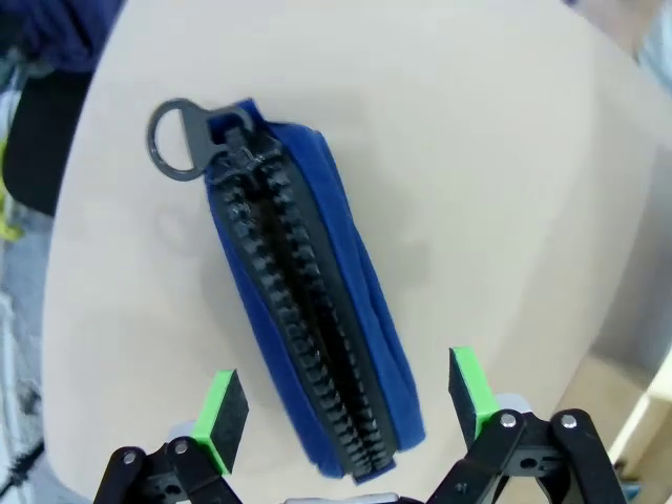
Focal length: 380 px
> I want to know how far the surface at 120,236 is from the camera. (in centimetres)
23.7 cm.
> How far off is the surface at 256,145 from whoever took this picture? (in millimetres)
156 mm.
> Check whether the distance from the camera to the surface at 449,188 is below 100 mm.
No.
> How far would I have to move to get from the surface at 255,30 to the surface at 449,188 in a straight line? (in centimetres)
16.9 cm.
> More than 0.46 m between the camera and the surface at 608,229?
No.
